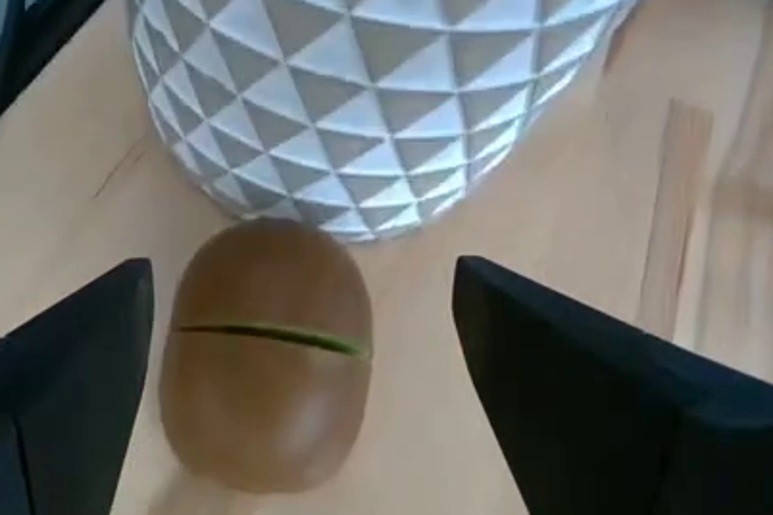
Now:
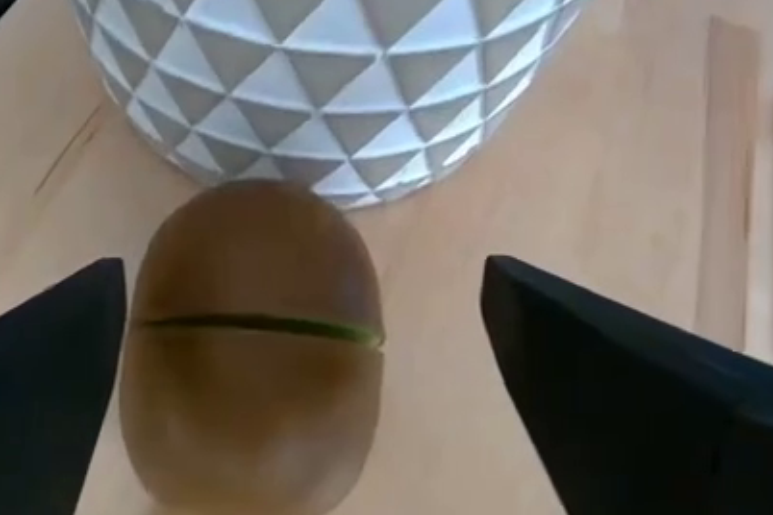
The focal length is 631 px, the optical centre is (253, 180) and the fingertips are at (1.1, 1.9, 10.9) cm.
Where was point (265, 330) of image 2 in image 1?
[277, 340]
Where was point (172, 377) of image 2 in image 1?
[200, 371]
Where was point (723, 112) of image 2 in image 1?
[672, 183]
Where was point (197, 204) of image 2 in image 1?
[228, 236]
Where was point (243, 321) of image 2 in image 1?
[260, 333]
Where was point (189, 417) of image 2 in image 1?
[214, 403]
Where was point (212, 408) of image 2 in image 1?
[233, 397]
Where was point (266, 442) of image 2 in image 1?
[280, 426]
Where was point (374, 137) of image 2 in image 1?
[377, 193]
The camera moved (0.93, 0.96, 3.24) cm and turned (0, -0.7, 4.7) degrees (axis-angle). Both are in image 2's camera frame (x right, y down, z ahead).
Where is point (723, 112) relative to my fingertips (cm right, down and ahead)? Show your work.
In image 1: (672, 183)
Lens distortion: small
Corrected for the turn = (672, 183) rotated by (0, 0.7, -4.7) degrees = (682, 148)
Disparity in x = 682 - 723 = -41 px
Pixels from centre = 682 - 253 = 429 px
Depth = (focal length * move right - pixels from centre * move ahead) / disparity = (631 * 0.93 - 429 * 3.24) / (-41) = (586.83 - 1389.96) / (-41) = -803.13 / (-41) = 19.6 cm
Right of the camera ≈ 14.8 cm
Down from the camera ≈ -2.2 cm
From the fingertips = (right, down, depth) - fingertips = (14.8, -2.2, 19.6) - (1.1, 1.9, 10.9) = (13.7, -4.1, 8.7) cm
Between the fingers? no
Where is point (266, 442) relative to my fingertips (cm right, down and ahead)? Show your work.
In image 1: (280, 426)
Lens distortion: small
Corrected for the turn = (280, 426) rotated by (0, 0.7, -4.7) degrees = (308, 423)
Disparity in x = 308 - 266 = 42 px
Pixels from centre = 308 - 253 = 55 px
Depth = (focal length * move right - pixels from centre * move ahead) / disparity = (631 * 0.93 - 55 * 3.24) / 42 = (586.83 - 178.2) / 42 = 408.63 / 42 = 9.7 cm
Right of the camera = (x - centre x) * depth / focal length = (266 - 253) * 9.7 / 631 = 0.2 cm
Down from the camera = (y - centre y) * depth / focal length = (442 - 180) * 9.7 / 631 = 4.0 cm
From the fingertips = (right, down, depth) - fingertips = (0.2, 4.0, 9.7) - (1.1, 1.9, 10.9) = (-0.9, 2.1, -1.2) cm
Between the fingers? maybe
